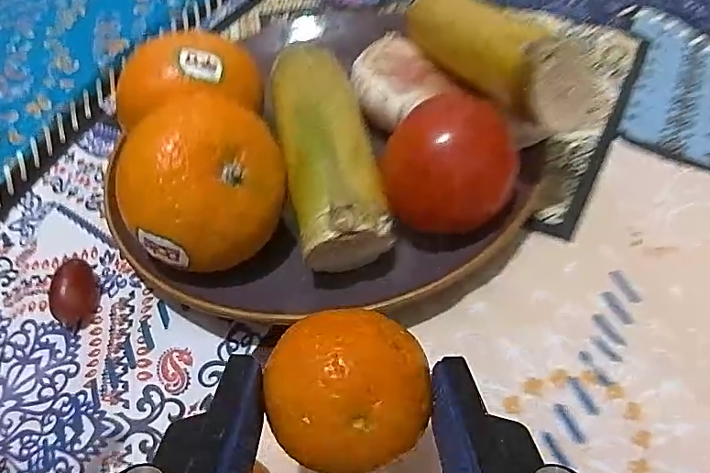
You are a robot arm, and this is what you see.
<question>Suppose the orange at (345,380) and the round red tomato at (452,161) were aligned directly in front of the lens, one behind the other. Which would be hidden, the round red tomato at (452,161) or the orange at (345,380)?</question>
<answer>the round red tomato</answer>
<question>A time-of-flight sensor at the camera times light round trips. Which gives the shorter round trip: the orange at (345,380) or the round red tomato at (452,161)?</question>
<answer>the orange</answer>
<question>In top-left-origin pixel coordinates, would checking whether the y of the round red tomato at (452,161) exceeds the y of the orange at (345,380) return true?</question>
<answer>no</answer>
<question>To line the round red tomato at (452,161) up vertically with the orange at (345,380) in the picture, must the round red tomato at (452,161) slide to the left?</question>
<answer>yes</answer>
